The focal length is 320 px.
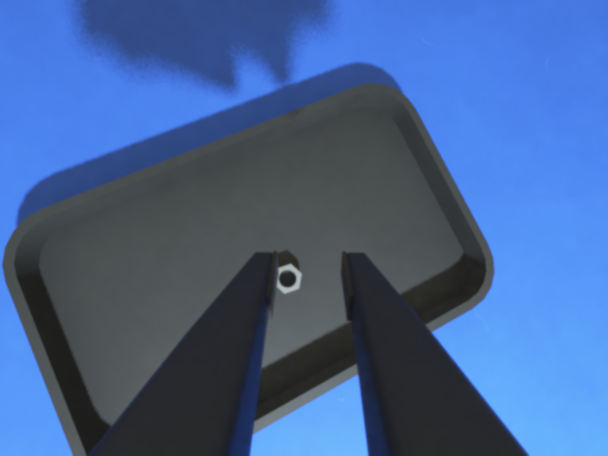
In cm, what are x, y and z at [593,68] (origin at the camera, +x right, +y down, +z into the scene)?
(23.9, -13.2, 26.7)

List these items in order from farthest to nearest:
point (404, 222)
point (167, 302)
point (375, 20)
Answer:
point (375, 20), point (404, 222), point (167, 302)

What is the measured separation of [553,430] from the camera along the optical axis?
0.709 feet

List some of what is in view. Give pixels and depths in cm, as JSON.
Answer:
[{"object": "nut", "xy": [296, 280], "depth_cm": 19.9}, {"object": "tray", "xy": [203, 222], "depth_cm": 20.6}]

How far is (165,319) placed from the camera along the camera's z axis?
0.194m

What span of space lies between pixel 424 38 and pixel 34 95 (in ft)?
0.911

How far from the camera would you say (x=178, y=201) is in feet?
0.675

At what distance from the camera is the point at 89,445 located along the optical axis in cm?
16.7

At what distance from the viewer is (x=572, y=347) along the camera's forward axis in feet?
0.744

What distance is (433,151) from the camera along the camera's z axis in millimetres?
212

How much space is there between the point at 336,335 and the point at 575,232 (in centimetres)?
19.7

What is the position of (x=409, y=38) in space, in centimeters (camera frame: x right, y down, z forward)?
(8.2, -14.6, 24.9)

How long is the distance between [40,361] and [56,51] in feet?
0.636

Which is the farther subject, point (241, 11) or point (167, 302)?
point (241, 11)

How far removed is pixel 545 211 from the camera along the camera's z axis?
0.241m

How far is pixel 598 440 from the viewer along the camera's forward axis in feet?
0.718

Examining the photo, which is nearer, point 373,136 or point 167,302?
point 167,302

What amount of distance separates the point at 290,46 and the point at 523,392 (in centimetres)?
29.1
